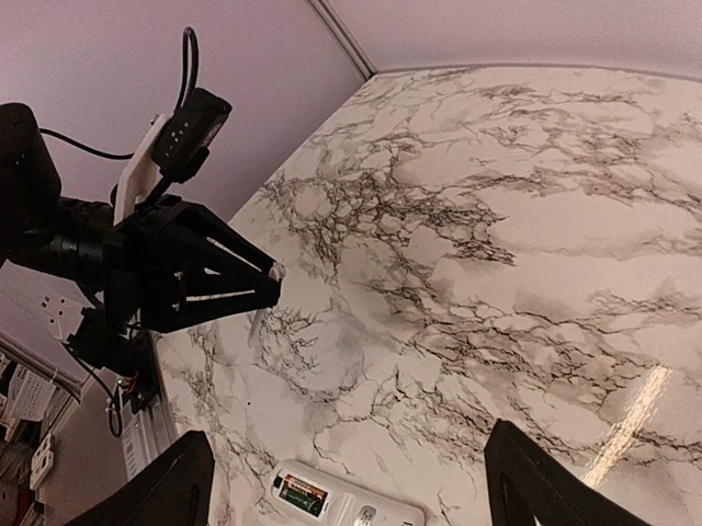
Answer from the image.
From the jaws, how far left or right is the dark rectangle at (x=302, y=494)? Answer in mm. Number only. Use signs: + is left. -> 34
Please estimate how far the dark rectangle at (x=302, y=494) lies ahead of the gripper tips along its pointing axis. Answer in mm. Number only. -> 87
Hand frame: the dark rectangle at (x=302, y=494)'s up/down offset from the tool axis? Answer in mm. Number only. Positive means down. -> 191
